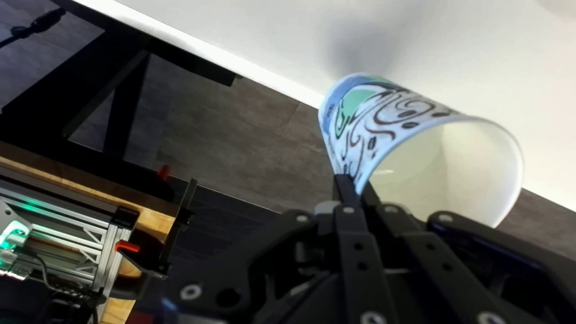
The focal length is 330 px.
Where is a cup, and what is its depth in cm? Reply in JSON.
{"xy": [437, 156], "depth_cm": 21.2}
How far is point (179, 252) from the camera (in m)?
1.96
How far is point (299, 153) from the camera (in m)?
1.45
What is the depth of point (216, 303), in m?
0.09
